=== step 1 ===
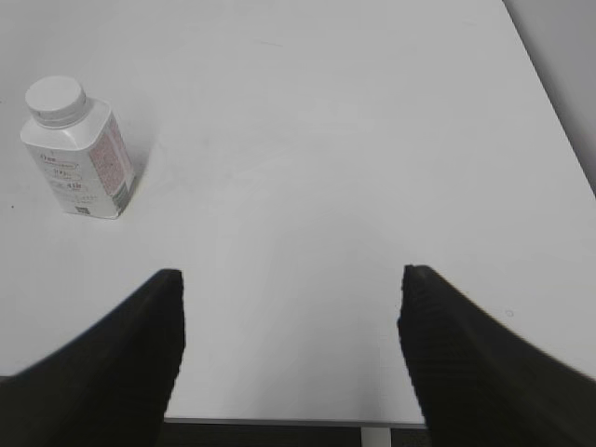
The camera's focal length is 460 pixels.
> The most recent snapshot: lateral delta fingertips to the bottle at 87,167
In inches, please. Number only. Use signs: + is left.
+6.3
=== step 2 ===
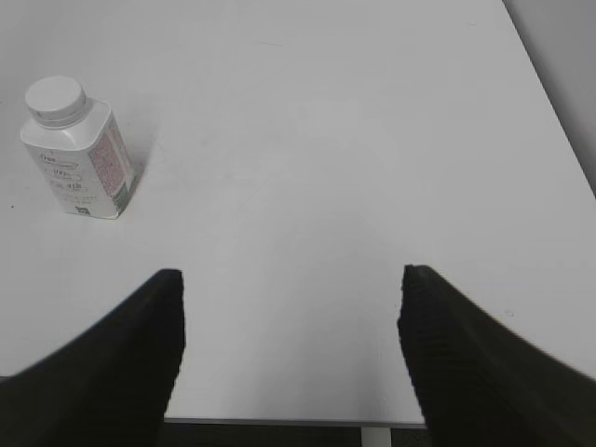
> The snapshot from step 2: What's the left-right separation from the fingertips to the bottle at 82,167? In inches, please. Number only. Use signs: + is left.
+6.4
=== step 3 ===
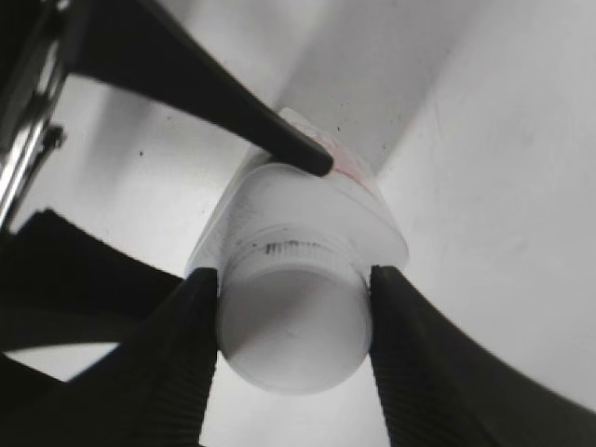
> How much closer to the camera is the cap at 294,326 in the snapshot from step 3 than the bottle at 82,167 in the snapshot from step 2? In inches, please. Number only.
10.0
